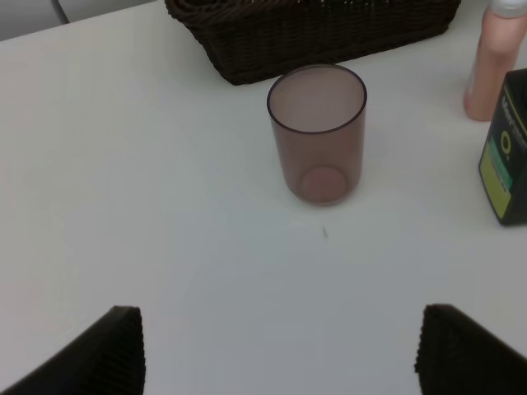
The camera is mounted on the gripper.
<question>Which of the two gets the smaller horizontal pixel coordinate, the translucent pinkish cup located at <315, 102> or the pink bottle located at <504, 26>?</question>
<answer>the translucent pinkish cup</answer>
<question>If you rotated this photo by 180 degrees, would the pink bottle located at <504, 26> be the lower of the two, compared with the translucent pinkish cup located at <315, 102>?</question>
<answer>yes</answer>
<question>Which of the pink bottle located at <504, 26> or the translucent pinkish cup located at <315, 102> leaves more empty space between itself and the top of the image?</question>
<answer>the translucent pinkish cup</answer>
<question>After swapping the positions of the translucent pinkish cup located at <315, 102> and the pink bottle located at <504, 26> in an editor, which side of the pink bottle located at <504, 26> is the translucent pinkish cup located at <315, 102> on, left or right?</question>
<answer>right</answer>
